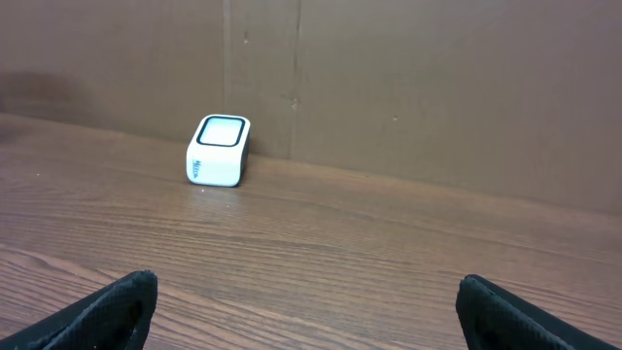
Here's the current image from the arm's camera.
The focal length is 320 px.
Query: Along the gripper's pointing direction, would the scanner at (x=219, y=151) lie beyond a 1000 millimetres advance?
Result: Nope.
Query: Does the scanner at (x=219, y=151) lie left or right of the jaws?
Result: left
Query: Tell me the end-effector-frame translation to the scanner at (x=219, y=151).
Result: 146 millimetres left, then 106 millimetres down, then 402 millimetres forward.
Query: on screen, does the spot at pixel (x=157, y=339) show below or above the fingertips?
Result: Below.
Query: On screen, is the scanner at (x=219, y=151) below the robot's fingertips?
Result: Nope.
